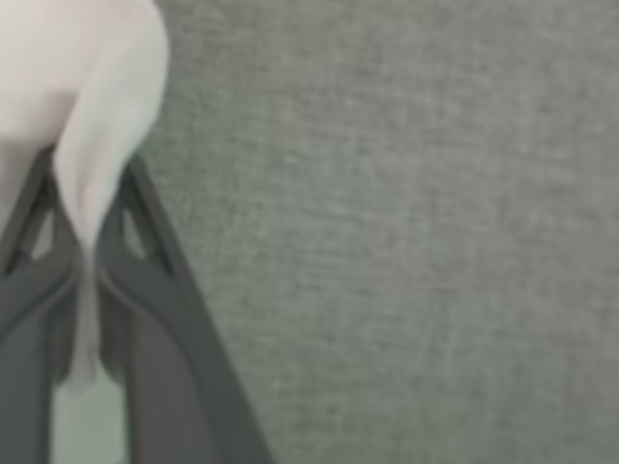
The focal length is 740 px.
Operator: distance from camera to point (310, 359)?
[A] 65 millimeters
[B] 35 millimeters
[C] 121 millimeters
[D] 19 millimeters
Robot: [C]
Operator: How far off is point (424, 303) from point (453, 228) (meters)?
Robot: 0.013 meters.
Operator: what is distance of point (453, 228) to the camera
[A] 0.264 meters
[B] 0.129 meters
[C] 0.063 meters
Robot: [B]
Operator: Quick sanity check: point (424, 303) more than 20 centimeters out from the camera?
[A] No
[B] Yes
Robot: [A]
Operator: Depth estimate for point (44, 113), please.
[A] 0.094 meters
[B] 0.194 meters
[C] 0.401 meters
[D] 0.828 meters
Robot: [A]
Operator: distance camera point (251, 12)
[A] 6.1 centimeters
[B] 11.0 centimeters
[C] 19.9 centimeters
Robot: [B]
